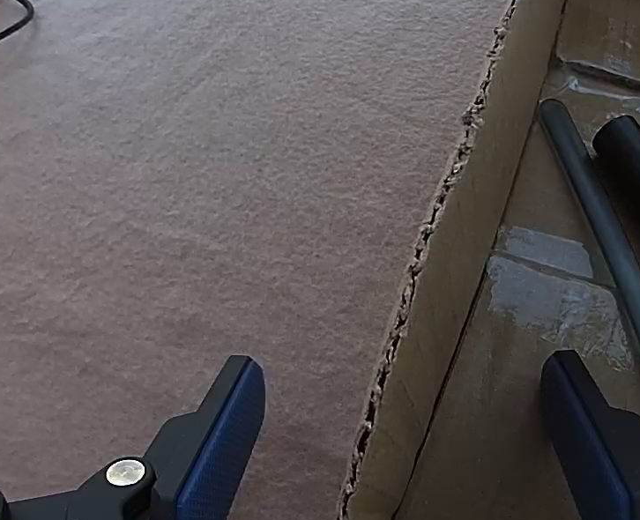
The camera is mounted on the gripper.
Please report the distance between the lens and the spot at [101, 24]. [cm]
22.9 centimetres.
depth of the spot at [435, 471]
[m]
0.118 metres.
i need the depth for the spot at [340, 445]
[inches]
5.0 inches.
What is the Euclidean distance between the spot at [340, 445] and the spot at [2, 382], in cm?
10.9 centimetres.
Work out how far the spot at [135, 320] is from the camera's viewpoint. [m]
0.153 metres.
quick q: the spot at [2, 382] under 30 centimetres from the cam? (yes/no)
Yes.
